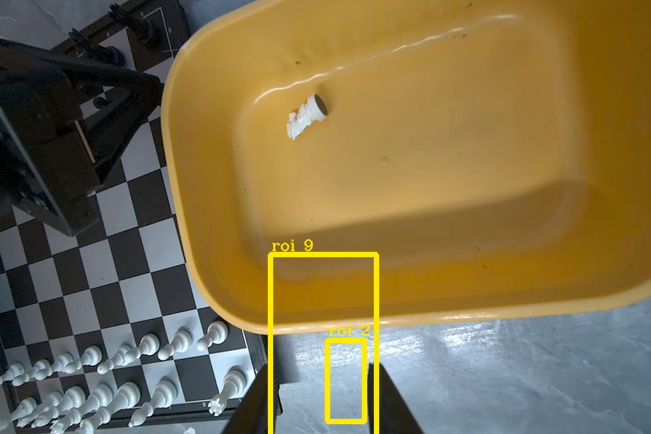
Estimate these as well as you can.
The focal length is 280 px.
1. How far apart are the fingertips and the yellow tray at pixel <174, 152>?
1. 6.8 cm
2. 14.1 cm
2
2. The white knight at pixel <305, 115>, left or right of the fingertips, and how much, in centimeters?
Left by 0.9 cm.
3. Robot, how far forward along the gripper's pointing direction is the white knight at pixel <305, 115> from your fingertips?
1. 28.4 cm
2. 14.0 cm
2
